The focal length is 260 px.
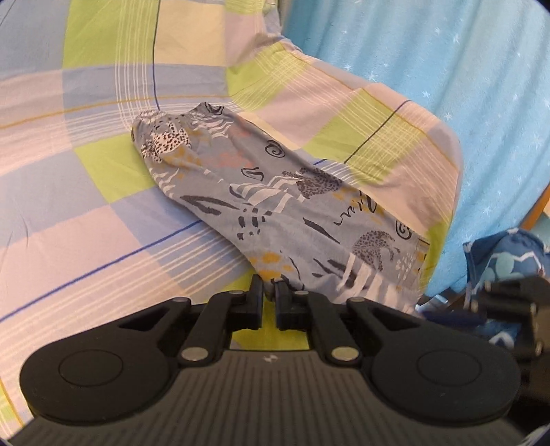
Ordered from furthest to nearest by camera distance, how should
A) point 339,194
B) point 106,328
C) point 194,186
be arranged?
point 339,194
point 194,186
point 106,328

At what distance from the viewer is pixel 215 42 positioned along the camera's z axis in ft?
1.423

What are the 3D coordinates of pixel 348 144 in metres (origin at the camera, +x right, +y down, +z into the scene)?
(0.141, -0.134, 0.436)

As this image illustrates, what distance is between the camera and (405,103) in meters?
0.393

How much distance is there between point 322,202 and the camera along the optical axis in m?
0.292

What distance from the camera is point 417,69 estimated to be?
47.6 centimetres

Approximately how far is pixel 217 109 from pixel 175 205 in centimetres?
20.7

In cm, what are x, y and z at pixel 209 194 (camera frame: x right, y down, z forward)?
(-6.0, -2.4, 24.5)

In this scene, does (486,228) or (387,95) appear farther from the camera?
(486,228)

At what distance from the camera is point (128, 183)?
10.09 inches

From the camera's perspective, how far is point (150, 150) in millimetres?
271

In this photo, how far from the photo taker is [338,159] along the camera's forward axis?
1.446ft

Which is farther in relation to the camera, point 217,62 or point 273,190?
point 217,62

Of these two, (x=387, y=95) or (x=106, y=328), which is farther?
(x=387, y=95)

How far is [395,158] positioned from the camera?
0.406 meters

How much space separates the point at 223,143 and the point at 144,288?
0.765 feet

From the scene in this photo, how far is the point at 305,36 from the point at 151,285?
2.468 ft

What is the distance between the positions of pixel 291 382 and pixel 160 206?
0.763 feet

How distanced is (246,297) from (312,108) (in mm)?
433

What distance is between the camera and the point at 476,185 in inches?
19.41

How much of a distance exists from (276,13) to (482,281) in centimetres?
86.6

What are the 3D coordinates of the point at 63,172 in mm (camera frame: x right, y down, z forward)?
(-252, -56, 232)

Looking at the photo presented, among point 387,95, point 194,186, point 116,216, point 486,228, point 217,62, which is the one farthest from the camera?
point 486,228
